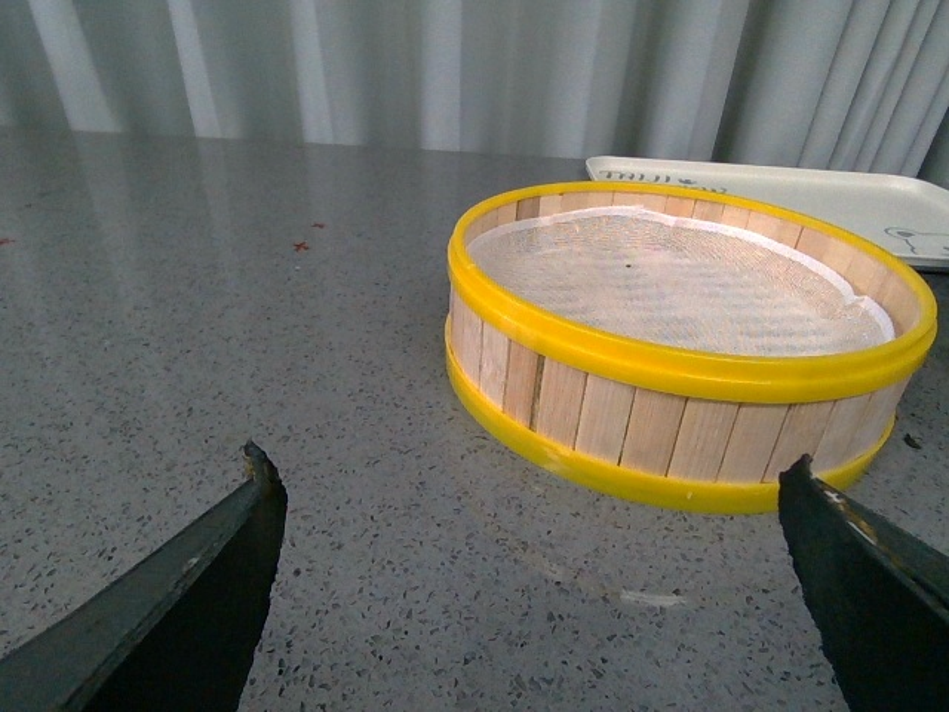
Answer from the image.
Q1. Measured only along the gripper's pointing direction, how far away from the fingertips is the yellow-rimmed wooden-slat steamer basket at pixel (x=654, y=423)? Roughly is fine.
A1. 9 centimeters

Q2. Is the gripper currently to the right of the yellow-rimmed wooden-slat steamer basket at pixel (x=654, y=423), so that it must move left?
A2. no

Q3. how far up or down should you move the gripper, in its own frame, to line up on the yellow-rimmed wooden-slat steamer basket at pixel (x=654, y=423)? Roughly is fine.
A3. down 5 centimeters

